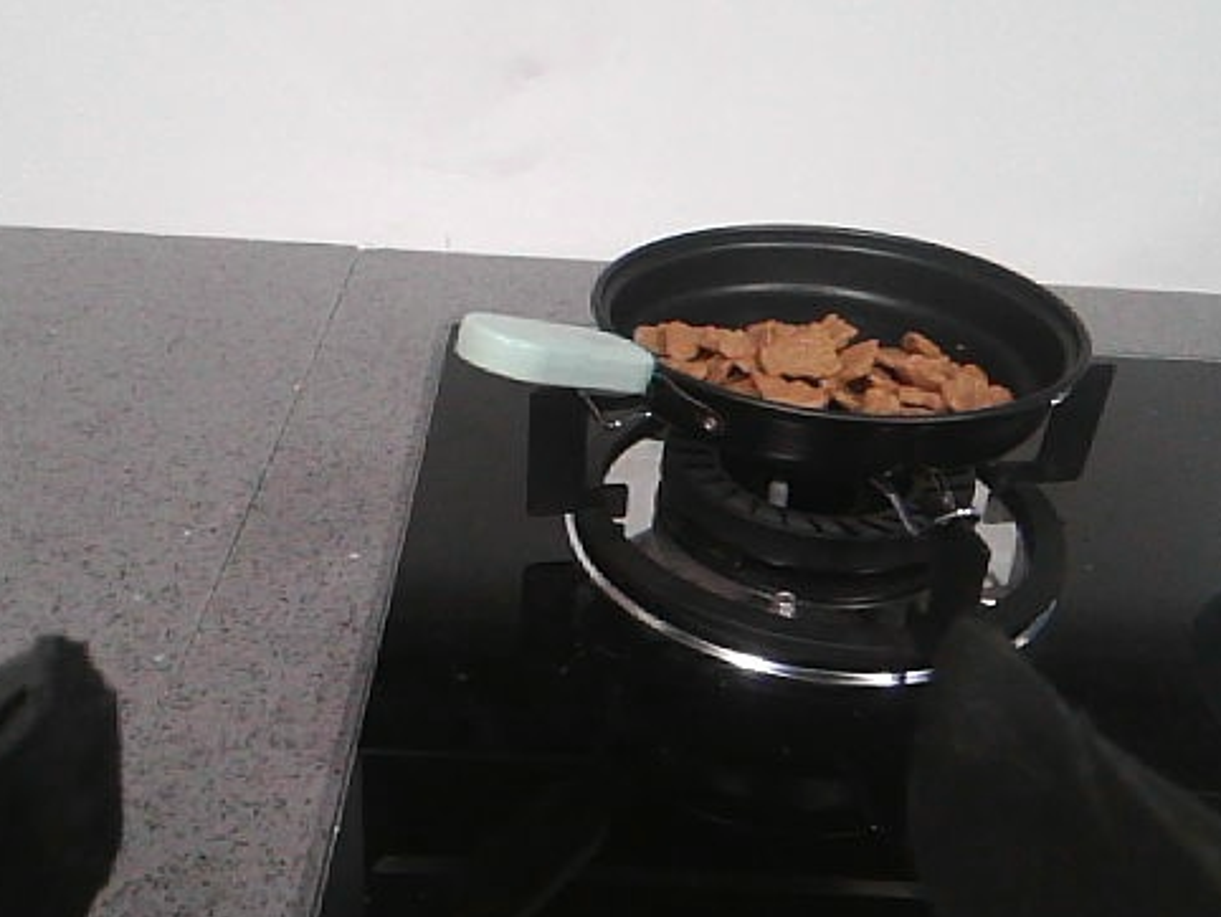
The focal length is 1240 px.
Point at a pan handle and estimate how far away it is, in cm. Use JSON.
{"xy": [530, 350], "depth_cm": 32.6}
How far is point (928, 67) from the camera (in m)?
0.64
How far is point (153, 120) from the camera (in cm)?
66.1
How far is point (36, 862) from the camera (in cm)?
8.6
